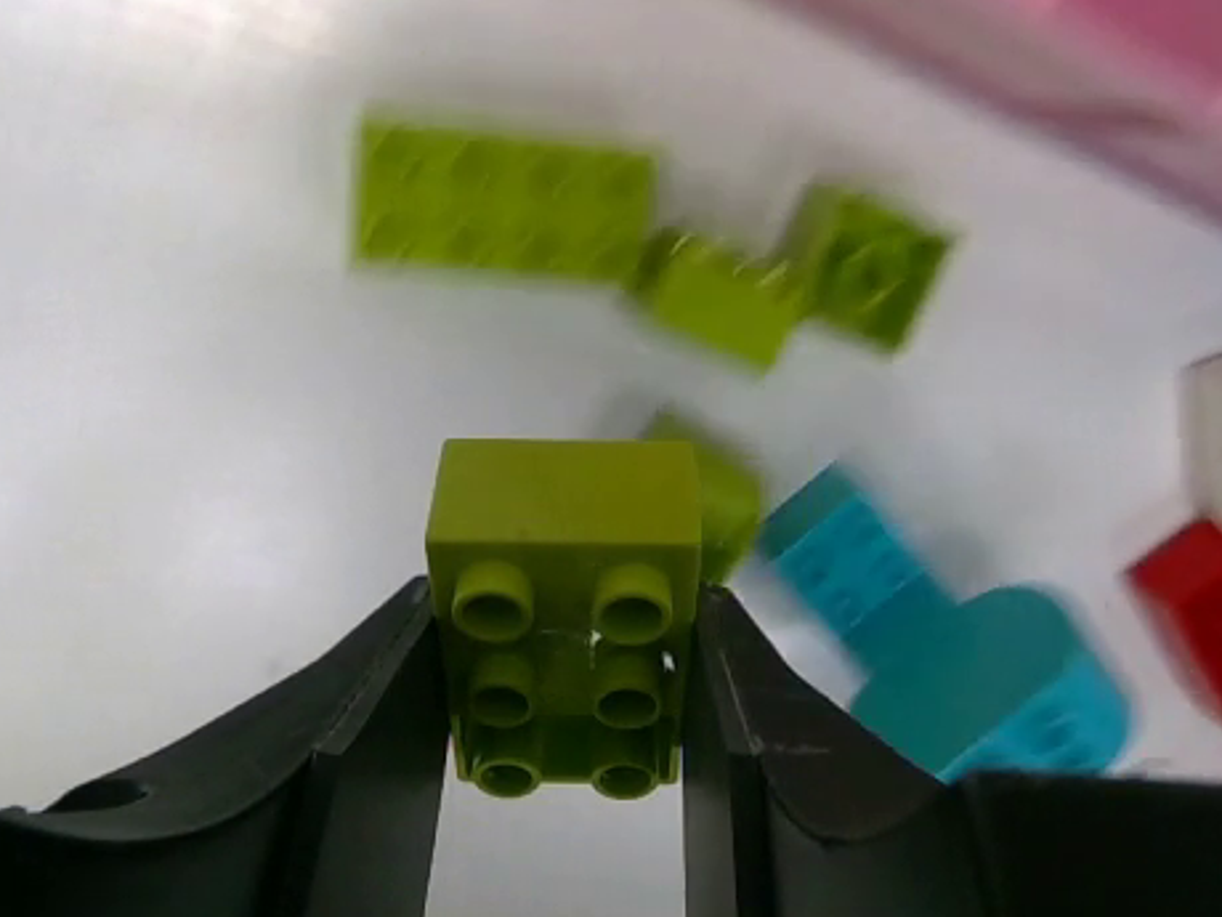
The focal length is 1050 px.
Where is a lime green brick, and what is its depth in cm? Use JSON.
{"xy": [564, 641], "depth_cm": 13.5}
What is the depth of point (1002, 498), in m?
0.293
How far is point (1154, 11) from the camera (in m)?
0.248
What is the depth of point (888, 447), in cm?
28.0
